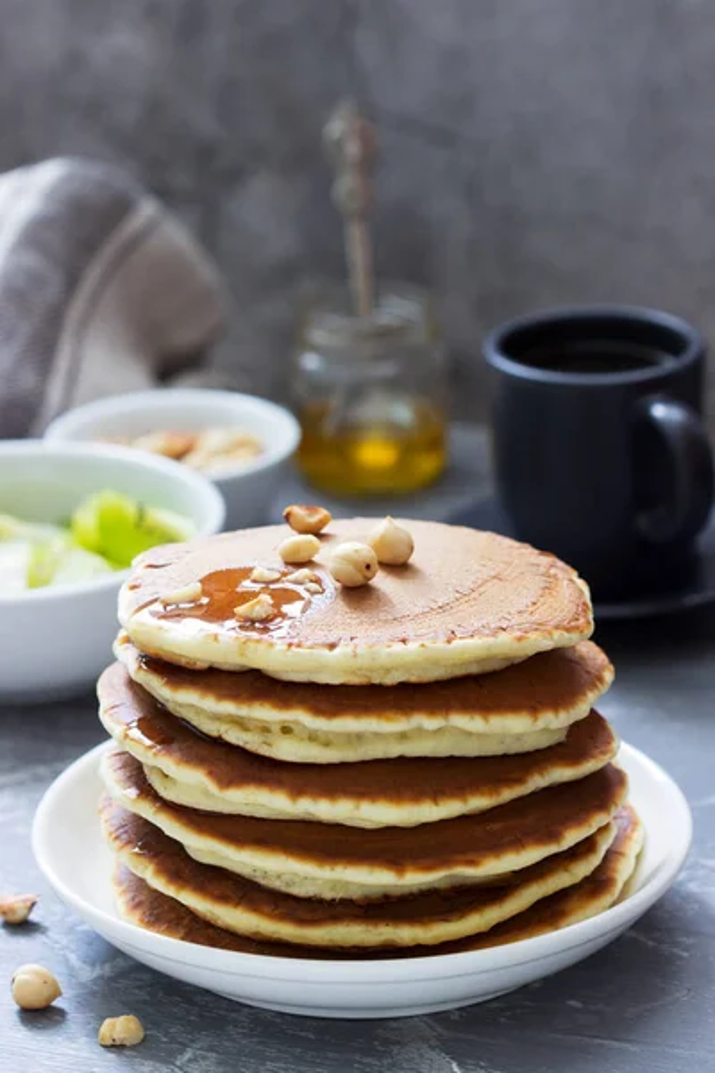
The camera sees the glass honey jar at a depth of 985 millimeters.
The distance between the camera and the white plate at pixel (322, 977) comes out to 609 millimeters.
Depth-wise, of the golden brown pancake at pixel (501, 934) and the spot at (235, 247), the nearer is the golden brown pancake at pixel (501, 934).
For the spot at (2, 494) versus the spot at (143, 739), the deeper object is the spot at (2, 494).
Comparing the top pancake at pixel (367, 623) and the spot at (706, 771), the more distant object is the spot at (706, 771).
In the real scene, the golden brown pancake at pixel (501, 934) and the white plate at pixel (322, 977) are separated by 51 millimeters, point to point.
